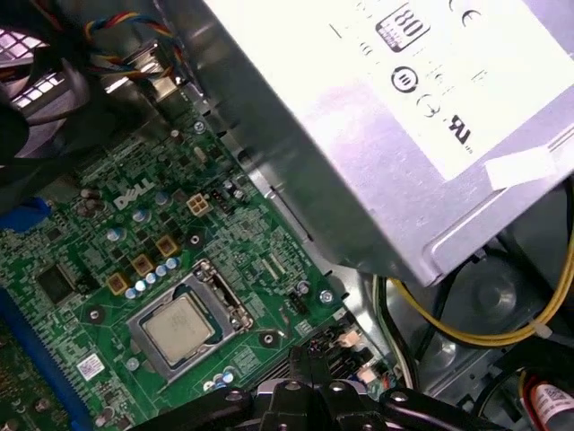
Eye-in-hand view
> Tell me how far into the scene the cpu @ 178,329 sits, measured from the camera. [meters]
0.210 m
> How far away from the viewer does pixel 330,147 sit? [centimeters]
8.1 cm
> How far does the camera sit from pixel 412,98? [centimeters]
8.3 cm
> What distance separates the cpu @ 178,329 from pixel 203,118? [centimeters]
13.2 cm
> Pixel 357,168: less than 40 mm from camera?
Nope
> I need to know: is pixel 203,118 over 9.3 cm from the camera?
Yep
